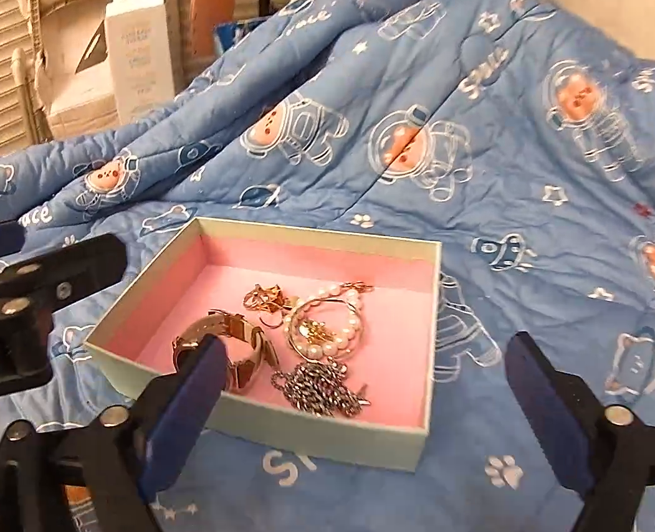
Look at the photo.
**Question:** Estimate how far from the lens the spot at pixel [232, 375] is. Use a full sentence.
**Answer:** From the viewpoint of this photo, the spot at pixel [232, 375] is 21.9 centimeters away.

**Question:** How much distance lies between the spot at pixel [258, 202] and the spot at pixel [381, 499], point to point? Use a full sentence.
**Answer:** The spot at pixel [258, 202] and the spot at pixel [381, 499] are 32.3 centimeters apart.

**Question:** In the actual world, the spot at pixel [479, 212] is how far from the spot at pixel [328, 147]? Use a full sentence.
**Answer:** In the real scene, the spot at pixel [479, 212] and the spot at pixel [328, 147] are separated by 16.5 centimeters, point to point.

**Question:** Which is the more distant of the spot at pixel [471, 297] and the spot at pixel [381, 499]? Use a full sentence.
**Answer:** Out of the spot at pixel [471, 297] and the spot at pixel [381, 499], the one further from the camera is the spot at pixel [471, 297].

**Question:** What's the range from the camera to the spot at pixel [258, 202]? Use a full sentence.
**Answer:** The spot at pixel [258, 202] lies at roughly 41.1 centimeters from the camera.

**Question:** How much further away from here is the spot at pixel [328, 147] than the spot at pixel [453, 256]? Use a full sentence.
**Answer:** The distance from the camera to the spot at pixel [328, 147] minus the distance to the spot at pixel [453, 256] comes out to 5.4 centimeters.

